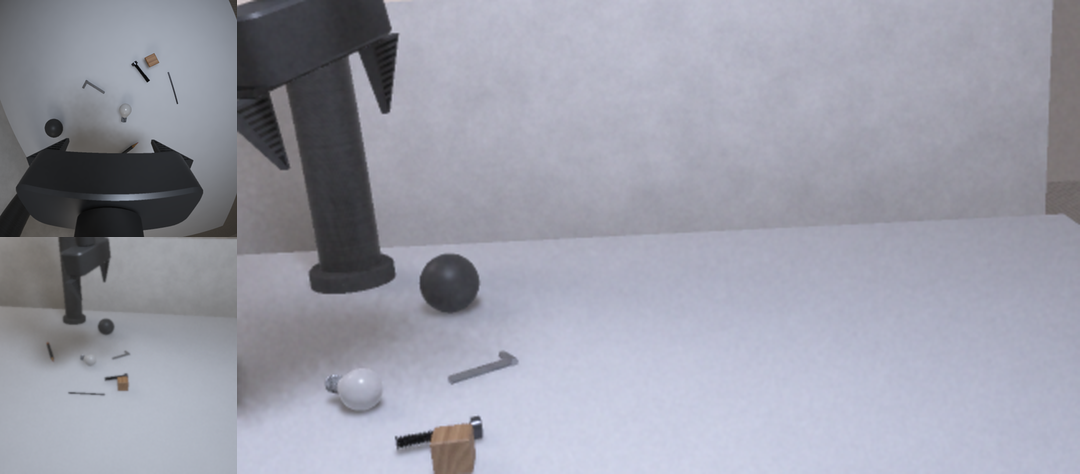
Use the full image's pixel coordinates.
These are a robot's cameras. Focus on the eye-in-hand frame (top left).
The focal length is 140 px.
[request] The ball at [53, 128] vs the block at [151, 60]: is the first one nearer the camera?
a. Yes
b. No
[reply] b
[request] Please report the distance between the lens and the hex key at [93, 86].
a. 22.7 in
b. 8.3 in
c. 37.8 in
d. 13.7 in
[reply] d
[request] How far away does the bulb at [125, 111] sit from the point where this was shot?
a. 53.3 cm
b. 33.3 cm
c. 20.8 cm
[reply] b
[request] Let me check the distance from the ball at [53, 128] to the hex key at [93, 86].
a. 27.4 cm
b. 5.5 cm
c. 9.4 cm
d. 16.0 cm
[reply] d
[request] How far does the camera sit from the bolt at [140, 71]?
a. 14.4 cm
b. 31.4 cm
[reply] b
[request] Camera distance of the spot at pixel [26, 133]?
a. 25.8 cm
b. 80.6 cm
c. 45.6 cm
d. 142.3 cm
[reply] c
